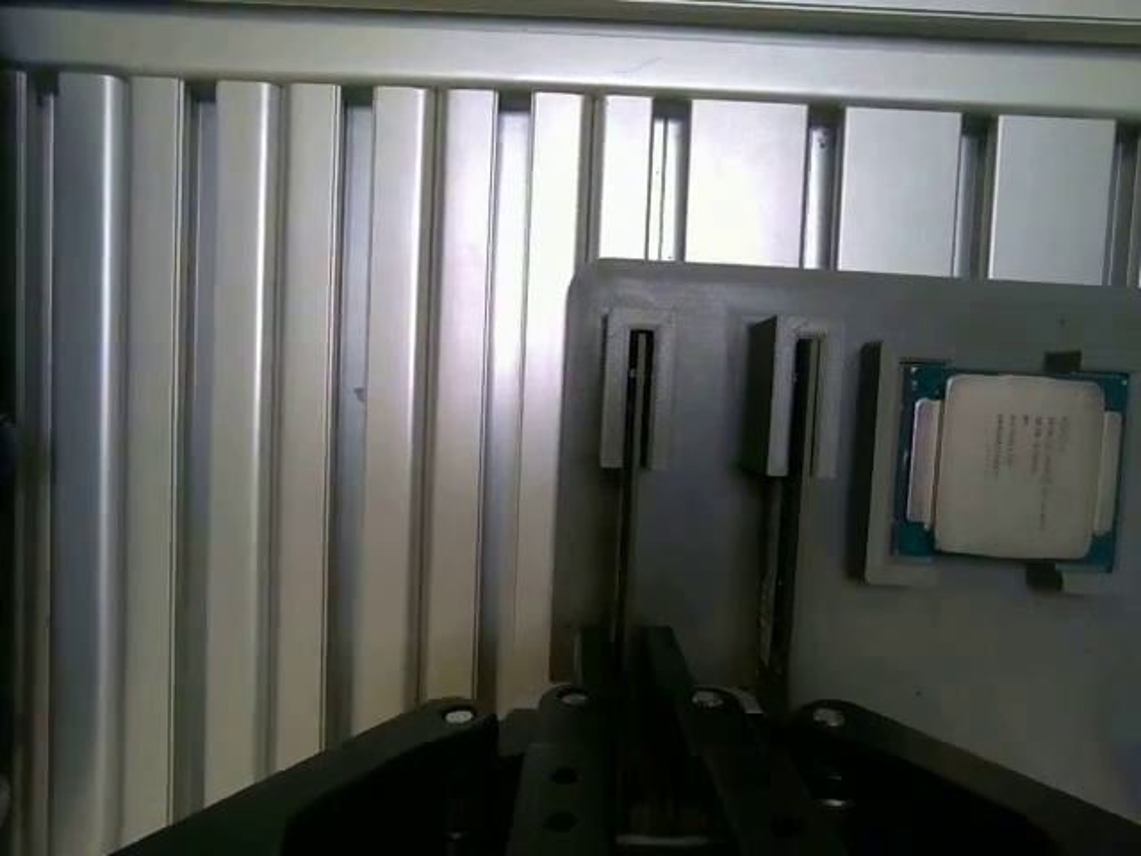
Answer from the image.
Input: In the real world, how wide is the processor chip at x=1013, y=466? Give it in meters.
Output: 0.052 m.
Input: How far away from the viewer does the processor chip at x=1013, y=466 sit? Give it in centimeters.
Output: 16.1 cm.
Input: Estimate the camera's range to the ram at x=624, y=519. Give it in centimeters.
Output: 17.1 cm.
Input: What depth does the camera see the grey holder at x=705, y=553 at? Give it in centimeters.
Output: 17.5 cm.
